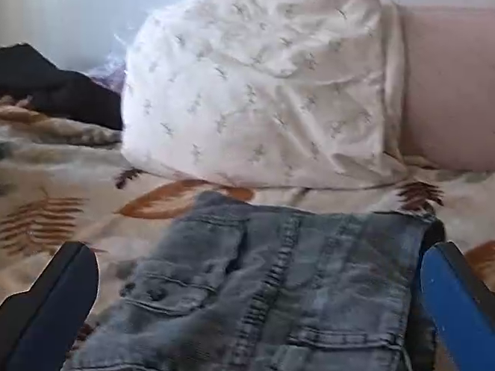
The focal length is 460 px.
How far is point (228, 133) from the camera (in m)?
0.576
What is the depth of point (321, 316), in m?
0.266
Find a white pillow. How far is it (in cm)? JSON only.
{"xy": [267, 78], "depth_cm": 58.0}
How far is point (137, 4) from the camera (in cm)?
99.6
